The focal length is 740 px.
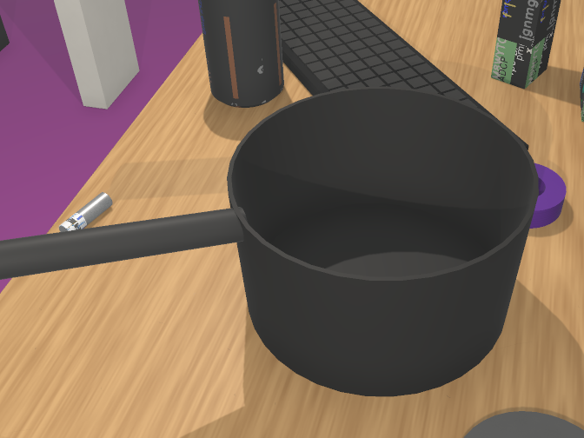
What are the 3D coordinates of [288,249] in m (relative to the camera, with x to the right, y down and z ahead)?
(-0.003, 0.025, 0.589)

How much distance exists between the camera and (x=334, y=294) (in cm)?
42.5

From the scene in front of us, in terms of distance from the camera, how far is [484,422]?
0.47m

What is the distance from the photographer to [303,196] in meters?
0.60

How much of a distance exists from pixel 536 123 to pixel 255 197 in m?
0.31

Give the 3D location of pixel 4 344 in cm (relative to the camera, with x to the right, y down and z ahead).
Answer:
(-21.0, 9.2, 53.6)

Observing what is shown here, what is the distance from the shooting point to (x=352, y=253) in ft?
1.91

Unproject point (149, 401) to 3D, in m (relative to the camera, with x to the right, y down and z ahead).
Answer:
(-0.095, 0.123, 0.493)

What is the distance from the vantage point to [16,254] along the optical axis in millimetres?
407

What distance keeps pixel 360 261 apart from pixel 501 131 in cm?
14.5

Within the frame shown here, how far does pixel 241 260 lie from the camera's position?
1.638ft

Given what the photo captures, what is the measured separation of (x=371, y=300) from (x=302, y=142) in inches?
7.29

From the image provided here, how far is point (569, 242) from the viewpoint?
58.5 centimetres

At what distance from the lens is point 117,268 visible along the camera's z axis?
1.931 ft

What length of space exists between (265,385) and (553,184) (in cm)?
29.4

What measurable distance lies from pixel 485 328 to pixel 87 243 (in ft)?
0.83

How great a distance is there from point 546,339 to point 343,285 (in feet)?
0.60

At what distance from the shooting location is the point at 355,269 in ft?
1.87
